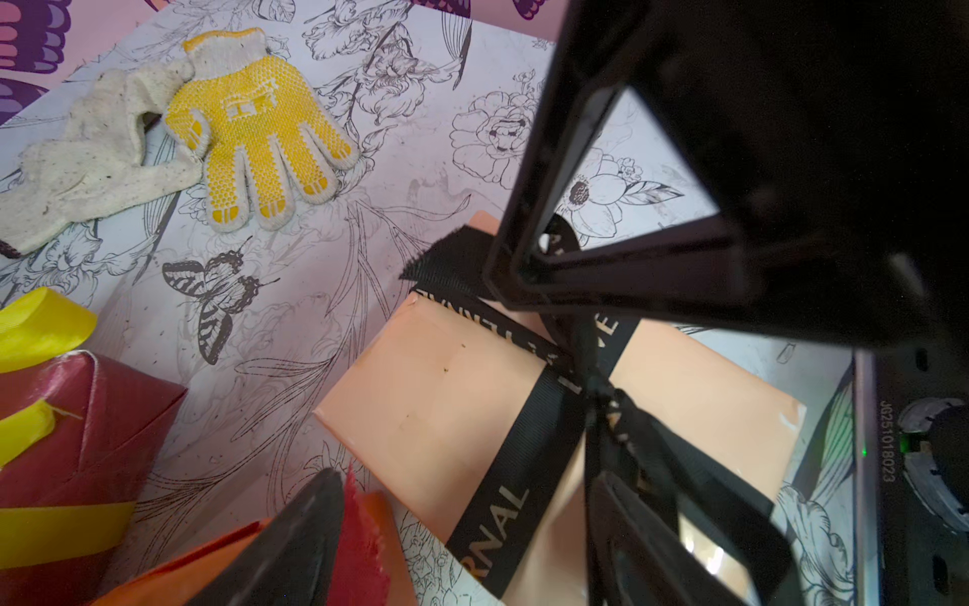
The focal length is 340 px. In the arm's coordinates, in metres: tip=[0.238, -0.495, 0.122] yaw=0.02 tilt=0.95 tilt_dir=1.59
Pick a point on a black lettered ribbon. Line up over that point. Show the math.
Black lettered ribbon: pixel (503, 471)
Where the gripper would land: (469, 487)
Gap right in the image: about 0.013 m
Gap up in the image: about 0.006 m
Image right, in the arm's axes = (cos(yaw), sin(yaw)) = (cos(0.02), sin(0.02)) = (1.000, 0.020)
Image up, in the arm's axes = (-sin(yaw), cos(yaw)) = (-0.020, 1.000)
Move = gap right * image right + gap up * image up = 0.013 * (1.000, 0.020) + 0.006 * (-0.020, 1.000) = (0.013, 0.006) m
Target = tip + move = (0.238, -0.495) + (0.013, 0.006) = (0.251, -0.489) m
Length of the move = sqrt(0.013^2 + 0.006^2) = 0.014 m
Already lined up (within 0.02 m)? 0.014 < 0.02, so yes
